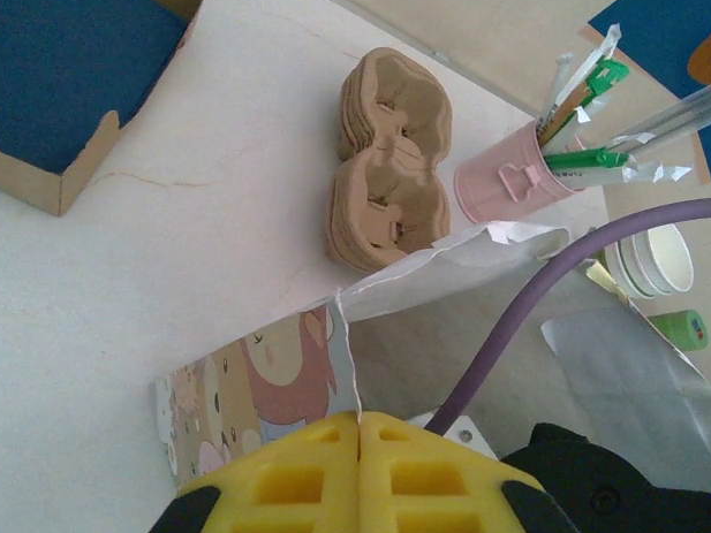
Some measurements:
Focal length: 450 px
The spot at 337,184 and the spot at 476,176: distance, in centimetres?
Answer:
Roughly 20.8 centimetres.
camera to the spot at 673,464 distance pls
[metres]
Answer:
The spot at 673,464 sits about 0.162 metres away.
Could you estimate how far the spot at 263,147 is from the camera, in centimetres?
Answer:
Around 40.7 centimetres.
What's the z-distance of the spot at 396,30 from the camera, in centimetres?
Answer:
Somewhere near 58.9 centimetres.
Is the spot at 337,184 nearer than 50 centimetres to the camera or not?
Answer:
Yes.
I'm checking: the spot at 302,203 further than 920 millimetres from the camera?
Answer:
No.
